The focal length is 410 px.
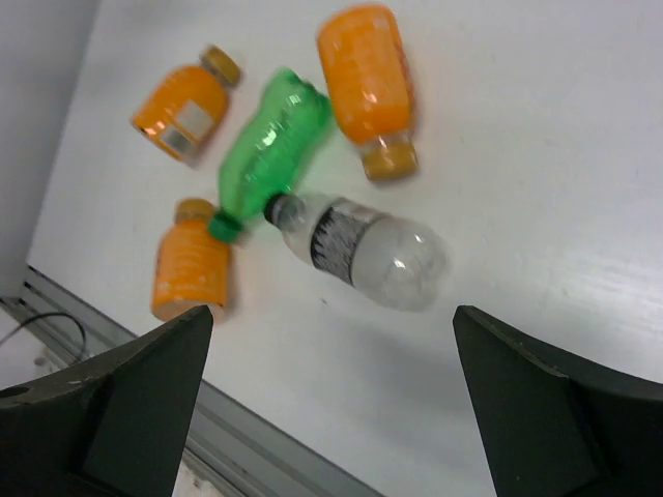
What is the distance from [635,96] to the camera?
0.816 feet

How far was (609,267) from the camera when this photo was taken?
9.54 inches

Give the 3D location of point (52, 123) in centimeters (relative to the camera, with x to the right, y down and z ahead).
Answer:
(-45.4, -20.4, 64.3)

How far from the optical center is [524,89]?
0.28m

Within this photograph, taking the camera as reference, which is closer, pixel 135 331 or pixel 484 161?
pixel 484 161

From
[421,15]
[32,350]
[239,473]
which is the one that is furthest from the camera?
[32,350]

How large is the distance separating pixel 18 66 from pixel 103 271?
35.3 centimetres

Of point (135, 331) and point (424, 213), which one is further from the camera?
point (135, 331)

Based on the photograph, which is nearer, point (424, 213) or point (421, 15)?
point (424, 213)

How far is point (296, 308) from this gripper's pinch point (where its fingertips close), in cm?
21.2

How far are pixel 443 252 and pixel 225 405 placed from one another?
25.1 centimetres

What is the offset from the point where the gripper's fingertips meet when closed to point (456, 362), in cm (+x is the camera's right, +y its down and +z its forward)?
(8.5, 5.4, 13.1)

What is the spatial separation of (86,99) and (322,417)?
60.4 cm

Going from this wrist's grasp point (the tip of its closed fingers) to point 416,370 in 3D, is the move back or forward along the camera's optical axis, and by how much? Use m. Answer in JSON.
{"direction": "forward", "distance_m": 0.145}

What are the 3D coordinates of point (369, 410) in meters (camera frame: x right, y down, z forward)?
(0.025, 0.121, 0.307)

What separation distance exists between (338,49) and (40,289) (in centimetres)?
59.9

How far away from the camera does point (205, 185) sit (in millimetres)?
446

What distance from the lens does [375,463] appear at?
299 millimetres

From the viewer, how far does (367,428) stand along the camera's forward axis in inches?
12.06

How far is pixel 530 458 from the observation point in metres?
0.09

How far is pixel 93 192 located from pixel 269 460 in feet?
1.46

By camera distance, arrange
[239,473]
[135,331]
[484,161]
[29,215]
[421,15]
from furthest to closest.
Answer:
1. [29,215]
2. [135,331]
3. [239,473]
4. [421,15]
5. [484,161]

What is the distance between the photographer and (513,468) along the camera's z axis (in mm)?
100

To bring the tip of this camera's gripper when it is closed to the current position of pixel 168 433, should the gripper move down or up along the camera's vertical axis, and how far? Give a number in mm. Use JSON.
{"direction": "down", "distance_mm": 27}

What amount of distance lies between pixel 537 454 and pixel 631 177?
0.736 feet

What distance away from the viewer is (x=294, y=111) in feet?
1.11

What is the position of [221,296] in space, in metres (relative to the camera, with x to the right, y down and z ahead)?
(-0.102, 0.040, 0.360)
